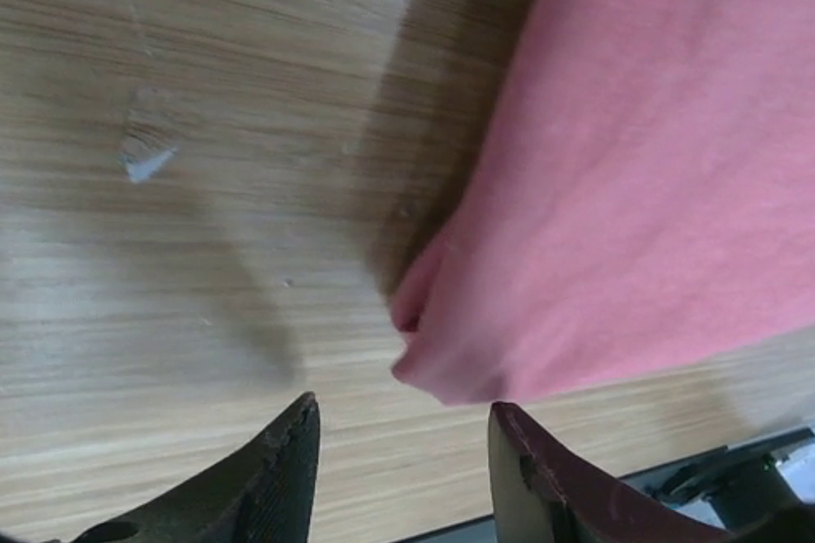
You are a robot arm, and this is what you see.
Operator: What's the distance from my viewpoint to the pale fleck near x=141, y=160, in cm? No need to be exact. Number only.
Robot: 9
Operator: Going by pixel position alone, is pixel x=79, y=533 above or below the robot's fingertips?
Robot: below
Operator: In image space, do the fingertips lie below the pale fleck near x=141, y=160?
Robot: yes
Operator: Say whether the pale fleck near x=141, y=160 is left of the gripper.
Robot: yes
